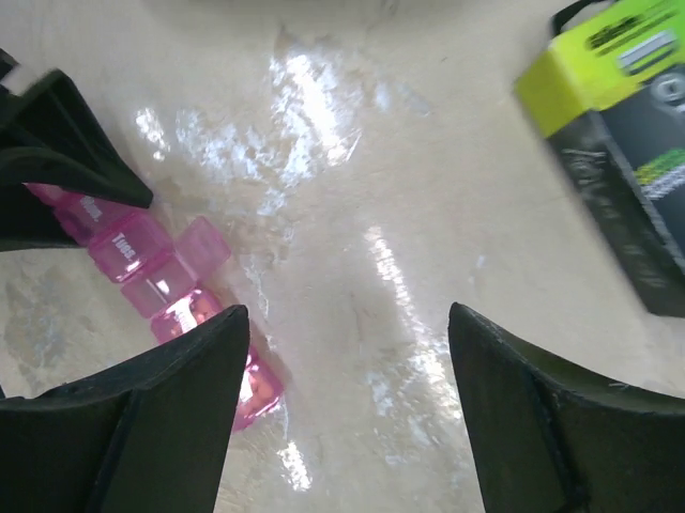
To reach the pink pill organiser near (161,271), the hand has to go left.
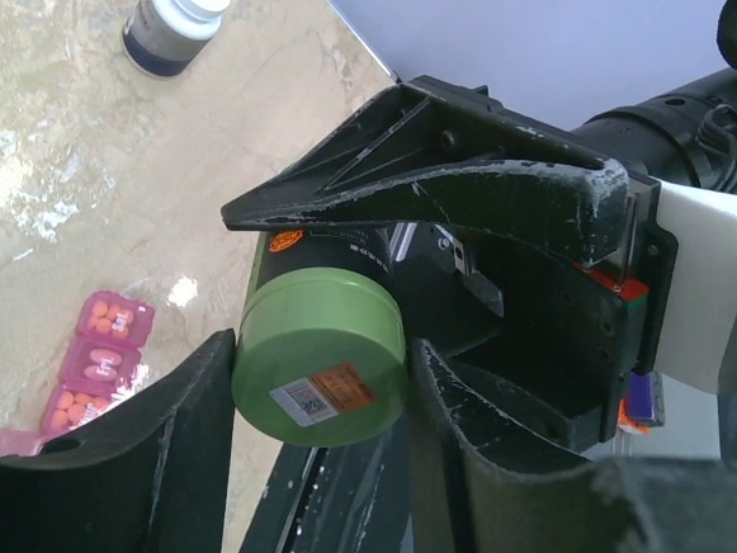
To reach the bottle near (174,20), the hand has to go left.
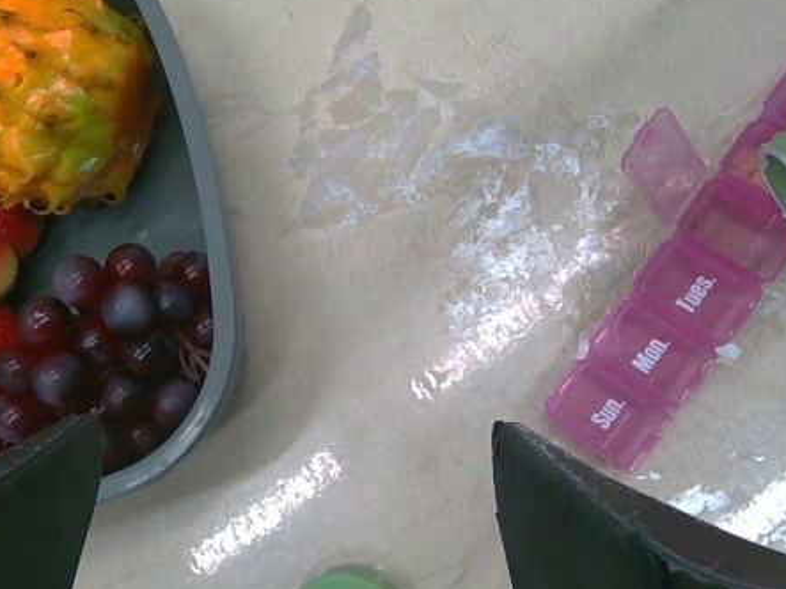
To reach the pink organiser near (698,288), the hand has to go right.
